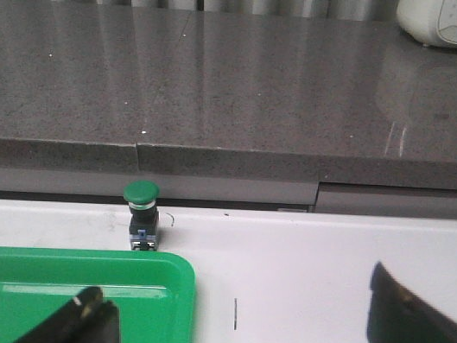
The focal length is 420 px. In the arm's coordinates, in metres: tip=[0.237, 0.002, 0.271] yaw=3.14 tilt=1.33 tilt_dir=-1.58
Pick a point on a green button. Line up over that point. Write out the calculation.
Green button: at (142, 192)
Going straight down, the gripper lands: below the picture
Error right in the picture ≈ -0.097 m
Error up in the picture ≈ 0.302 m
Picture right, in the arm's axes = (cos(yaw), sin(yaw)) = (cos(3.14), sin(3.14)) = (-1.000, 0.002)
Picture up, in the arm's axes = (-sin(yaw), cos(yaw)) = (-0.002, -1.000)
Move = error right × picture right + error up × picture up = -0.097 × (-1.000, 0.002) + 0.302 × (-0.002, -1.000) = (0.096, -0.302) m
Goal = tip + move = (0.237, 0.002) + (0.096, -0.302) = (0.333, -0.300) m
Length of the move = √(0.096² + (-0.302)²) = 0.317 m
Lined up before moving (within 0.02 m)? 0.317 ≥ 0.02, so no
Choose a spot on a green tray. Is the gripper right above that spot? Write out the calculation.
Green tray: at (10, 287)
Going straight down, the gripper lands: below the picture
Error right in the picture ≈ -0.227 m
Error up in the picture ≈ 0.231 m
Picture right, in the arm's axes = (cos(yaw), sin(yaw)) = (cos(3.14), sin(3.14)) = (-1.000, 0.002)
Picture up, in the arm's axes = (-sin(yaw), cos(yaw)) = (-0.002, -1.000)
Move = error right × picture right + error up × picture up = -0.227 × (-1.000, 0.002) + 0.231 × (-0.002, -1.000) = (0.227, -0.231) m
Goal = tip + move = (0.237, 0.002) + (0.227, -0.231) = (0.464, -0.229) m
Length of the move = √(0.227² + (-0.231)²) = 0.324 m
Lined up (within 0.02 m)? 0.324 ≥ 0.02, so no
